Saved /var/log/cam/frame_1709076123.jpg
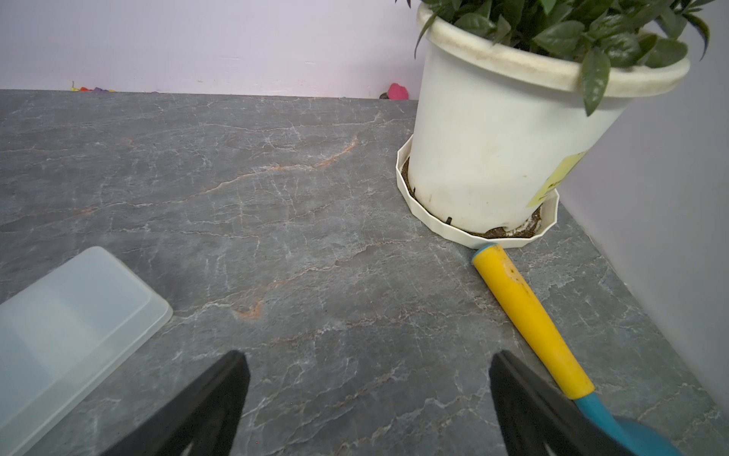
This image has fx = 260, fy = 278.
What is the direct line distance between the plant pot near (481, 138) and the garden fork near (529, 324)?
The distance is about 124 mm.
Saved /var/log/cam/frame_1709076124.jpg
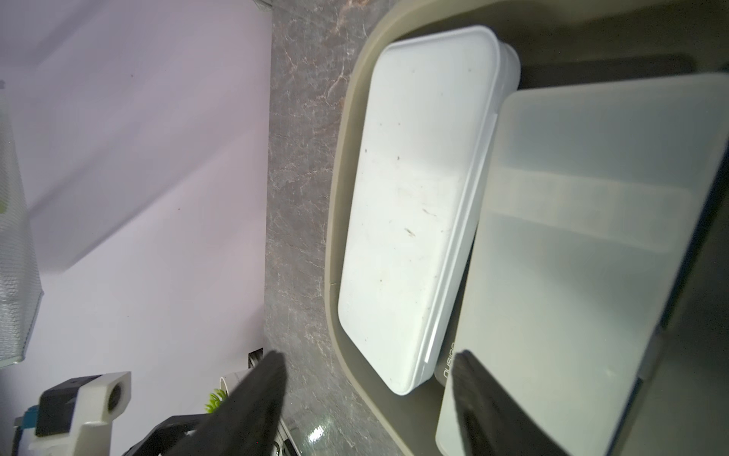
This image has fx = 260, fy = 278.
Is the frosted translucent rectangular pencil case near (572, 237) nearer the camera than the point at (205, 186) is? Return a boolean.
True
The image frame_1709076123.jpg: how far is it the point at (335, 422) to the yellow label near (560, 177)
Best guess: 219 mm.
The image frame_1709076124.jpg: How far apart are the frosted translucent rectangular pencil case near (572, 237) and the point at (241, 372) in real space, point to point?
They're about 731 mm apart.
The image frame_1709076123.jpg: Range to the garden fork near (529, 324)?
Looks like 177 mm.
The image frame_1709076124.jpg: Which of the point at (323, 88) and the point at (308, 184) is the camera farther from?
The point at (308, 184) is further.
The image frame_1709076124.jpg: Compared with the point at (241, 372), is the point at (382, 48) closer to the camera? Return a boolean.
True
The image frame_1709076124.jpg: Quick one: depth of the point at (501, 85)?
That's 117 mm.
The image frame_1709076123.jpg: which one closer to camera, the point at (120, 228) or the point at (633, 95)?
the point at (633, 95)
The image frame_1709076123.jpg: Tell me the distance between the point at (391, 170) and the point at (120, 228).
Roughly 256 mm.
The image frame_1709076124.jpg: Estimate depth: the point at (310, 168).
I'd estimate 330 mm.
